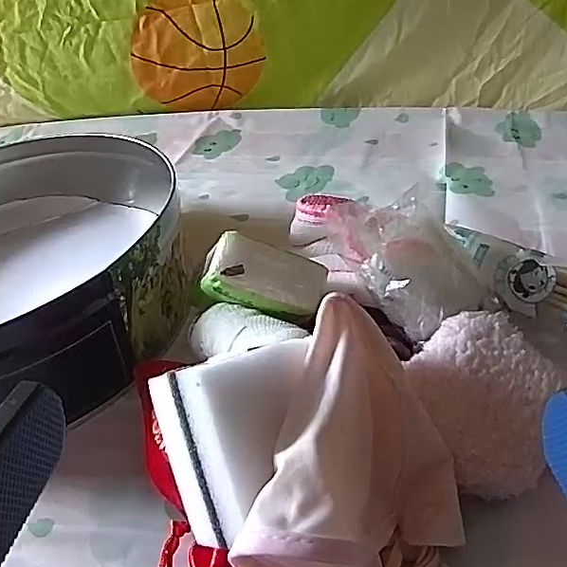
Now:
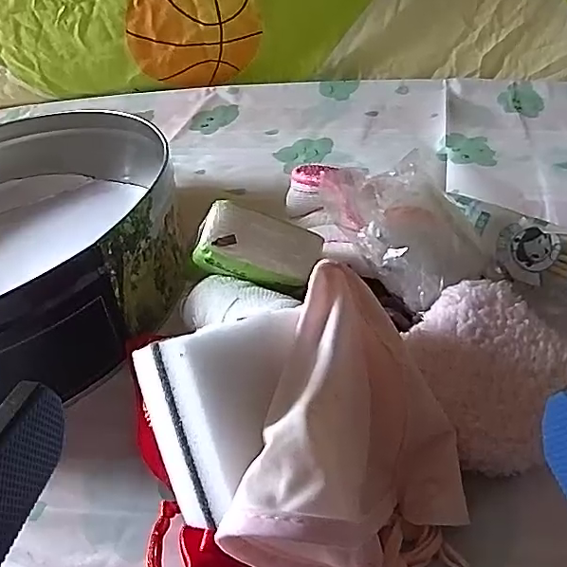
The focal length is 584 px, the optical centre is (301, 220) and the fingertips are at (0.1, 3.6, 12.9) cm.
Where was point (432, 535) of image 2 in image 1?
[430, 555]
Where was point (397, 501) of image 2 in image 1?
[397, 523]
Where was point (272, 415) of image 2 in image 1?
[282, 442]
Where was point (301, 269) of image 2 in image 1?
[304, 299]
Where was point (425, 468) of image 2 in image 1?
[423, 493]
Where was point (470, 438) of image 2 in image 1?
[467, 464]
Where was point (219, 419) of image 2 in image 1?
[232, 445]
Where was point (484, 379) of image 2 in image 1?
[480, 408]
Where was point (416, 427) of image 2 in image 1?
[415, 453]
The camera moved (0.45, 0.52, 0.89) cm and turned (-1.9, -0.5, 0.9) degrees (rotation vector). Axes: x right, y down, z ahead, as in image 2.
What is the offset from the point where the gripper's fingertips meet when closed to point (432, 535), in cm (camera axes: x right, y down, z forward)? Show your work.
Match in image 1: (430, 555)
Lens distortion: too large to triangulate
Estimated depth ≈ 17.2 cm
Right of the camera ≈ 4.4 cm
Down from the camera ≈ 10.6 cm
Offset = (right, down, depth) − fingertips = (4.4, 10.6, 17.2) − (0.1, 3.6, 12.9) = (4.3, 7.0, 4.3) cm
If I closed now, would that point be between the fingertips? no
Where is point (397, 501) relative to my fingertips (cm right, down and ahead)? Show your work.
Match in image 1: (397, 523)
Lens distortion: too large to triangulate
Estimated depth ≈ 17.6 cm
Right of the camera ≈ 3.2 cm
Down from the camera ≈ 9.3 cm
Offset = (right, down, depth) − fingertips = (3.2, 9.3, 17.6) − (0.1, 3.6, 12.9) = (3.1, 5.7, 4.7) cm
If I closed now, would that point be between the fingertips? no
